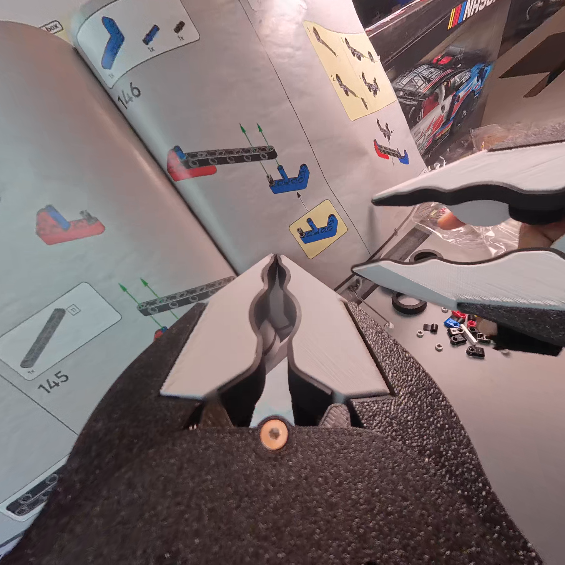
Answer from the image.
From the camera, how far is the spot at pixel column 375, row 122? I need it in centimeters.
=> 18.4 cm
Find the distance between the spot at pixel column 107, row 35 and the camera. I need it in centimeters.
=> 10.3 cm
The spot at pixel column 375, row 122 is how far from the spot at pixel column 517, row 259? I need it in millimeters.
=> 143 mm
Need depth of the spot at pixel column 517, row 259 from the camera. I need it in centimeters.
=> 10.4 cm
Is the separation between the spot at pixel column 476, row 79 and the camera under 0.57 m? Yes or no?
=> yes
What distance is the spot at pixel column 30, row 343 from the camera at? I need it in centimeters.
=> 11.4 cm
